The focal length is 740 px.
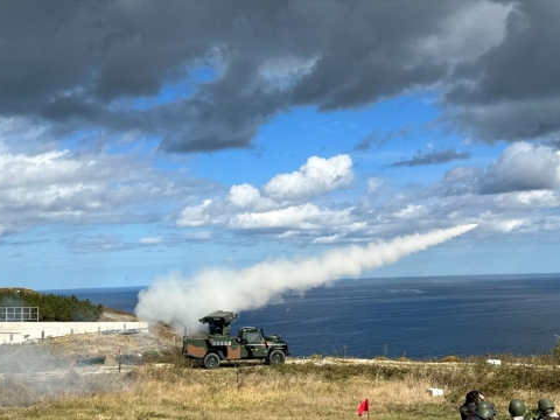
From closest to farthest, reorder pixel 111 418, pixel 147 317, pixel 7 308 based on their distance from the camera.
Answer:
pixel 111 418 < pixel 147 317 < pixel 7 308

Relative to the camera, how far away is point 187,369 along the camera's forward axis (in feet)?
112

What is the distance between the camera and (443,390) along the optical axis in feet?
89.8

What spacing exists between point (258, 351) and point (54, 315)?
4128 centimetres

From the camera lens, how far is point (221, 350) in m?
35.2

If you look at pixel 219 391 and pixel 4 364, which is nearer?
pixel 219 391

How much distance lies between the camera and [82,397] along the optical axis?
25798 mm

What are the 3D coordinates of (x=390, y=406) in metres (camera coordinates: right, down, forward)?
(3.64, 6.49, 24.16)

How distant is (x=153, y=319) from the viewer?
5535 cm

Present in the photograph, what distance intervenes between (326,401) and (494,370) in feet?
29.8

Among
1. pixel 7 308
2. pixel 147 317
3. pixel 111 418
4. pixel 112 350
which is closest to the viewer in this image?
pixel 111 418

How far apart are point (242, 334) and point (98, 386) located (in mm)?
9465

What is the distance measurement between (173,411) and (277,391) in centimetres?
492

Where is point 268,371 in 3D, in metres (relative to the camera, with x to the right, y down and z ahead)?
(-0.48, 7.10, 32.40)

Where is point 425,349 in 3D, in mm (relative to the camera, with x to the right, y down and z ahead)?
(15702, 15078, 78941)

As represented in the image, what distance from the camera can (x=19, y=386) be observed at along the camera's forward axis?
26880 millimetres

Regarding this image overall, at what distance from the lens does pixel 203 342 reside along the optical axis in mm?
35070

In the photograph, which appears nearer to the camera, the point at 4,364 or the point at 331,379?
the point at 331,379

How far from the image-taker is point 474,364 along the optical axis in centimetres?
3404

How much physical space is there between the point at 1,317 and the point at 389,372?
50.2 metres

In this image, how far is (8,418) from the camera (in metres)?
22.4

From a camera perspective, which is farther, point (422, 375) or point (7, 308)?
point (7, 308)

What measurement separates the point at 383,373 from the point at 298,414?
377 inches
